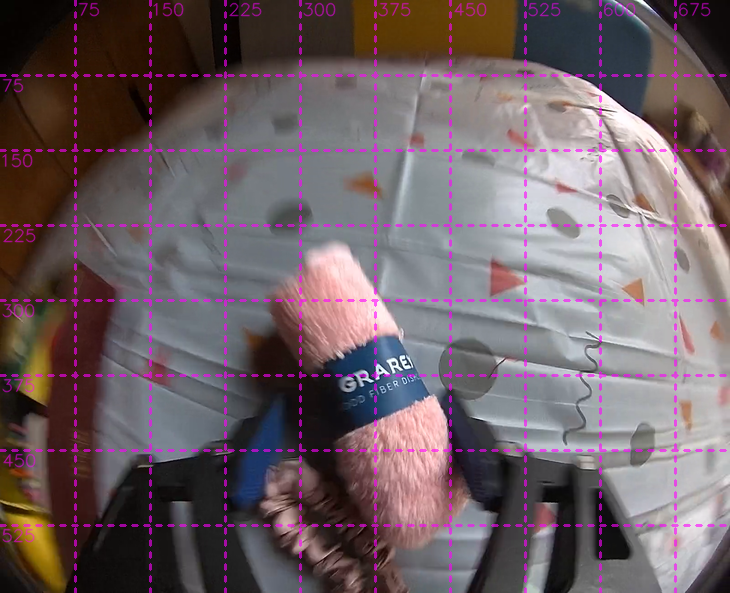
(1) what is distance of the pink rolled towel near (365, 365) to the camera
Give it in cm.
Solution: about 9.4 centimetres
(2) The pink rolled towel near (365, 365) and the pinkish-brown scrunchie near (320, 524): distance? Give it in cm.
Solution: about 7.1 centimetres
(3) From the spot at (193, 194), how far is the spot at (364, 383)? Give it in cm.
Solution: about 23.9 centimetres
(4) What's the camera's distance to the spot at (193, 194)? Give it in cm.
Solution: about 20.7 centimetres
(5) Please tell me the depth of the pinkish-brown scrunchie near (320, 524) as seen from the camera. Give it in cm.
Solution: about 9.1 centimetres
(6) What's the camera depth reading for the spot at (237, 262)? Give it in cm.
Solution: about 16.3 centimetres
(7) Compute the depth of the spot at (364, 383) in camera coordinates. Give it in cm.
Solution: about 9.1 centimetres
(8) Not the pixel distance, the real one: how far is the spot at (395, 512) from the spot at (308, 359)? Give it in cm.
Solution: about 6.2 centimetres
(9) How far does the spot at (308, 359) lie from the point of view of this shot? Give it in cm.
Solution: about 10.0 centimetres
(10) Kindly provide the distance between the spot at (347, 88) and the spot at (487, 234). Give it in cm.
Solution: about 28.7 centimetres
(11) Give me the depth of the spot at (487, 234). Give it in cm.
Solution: about 15.9 centimetres
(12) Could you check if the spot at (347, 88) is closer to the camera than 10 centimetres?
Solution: no
